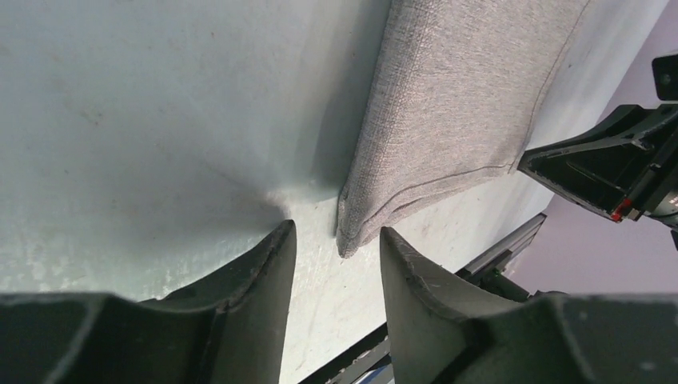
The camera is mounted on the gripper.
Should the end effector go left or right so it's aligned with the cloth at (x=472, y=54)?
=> right
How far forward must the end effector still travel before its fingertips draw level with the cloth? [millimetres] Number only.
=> 91
